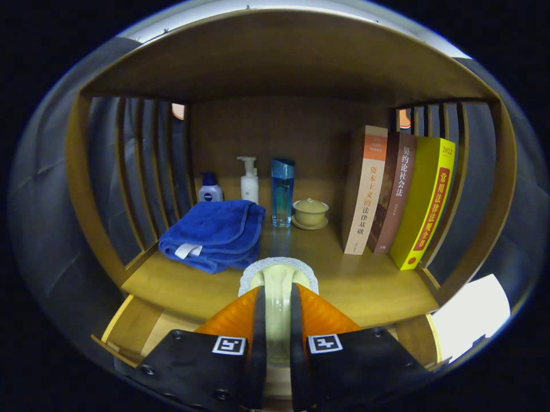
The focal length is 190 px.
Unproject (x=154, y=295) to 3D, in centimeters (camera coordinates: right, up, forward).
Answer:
(-19.4, -16.2, 22.0)

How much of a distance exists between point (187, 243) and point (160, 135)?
0.276 metres

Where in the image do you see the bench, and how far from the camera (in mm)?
[367,286], 254 mm

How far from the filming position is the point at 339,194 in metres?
0.479

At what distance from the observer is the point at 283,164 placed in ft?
1.301

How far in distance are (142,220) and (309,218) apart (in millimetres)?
361

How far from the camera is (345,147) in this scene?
429mm

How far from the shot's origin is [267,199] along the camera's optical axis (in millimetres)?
507

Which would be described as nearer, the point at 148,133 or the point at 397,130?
the point at 148,133

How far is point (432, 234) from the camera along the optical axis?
0.238 metres

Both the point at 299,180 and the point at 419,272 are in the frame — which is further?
the point at 299,180

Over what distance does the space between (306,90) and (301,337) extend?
0.469m

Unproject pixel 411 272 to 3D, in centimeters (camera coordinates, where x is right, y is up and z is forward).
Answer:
(26.2, -14.3, 26.7)

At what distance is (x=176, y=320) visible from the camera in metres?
0.216

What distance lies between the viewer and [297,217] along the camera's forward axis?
0.443 m

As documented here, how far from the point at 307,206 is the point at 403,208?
0.211 meters

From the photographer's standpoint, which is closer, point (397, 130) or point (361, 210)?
point (361, 210)

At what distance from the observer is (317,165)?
1.497ft
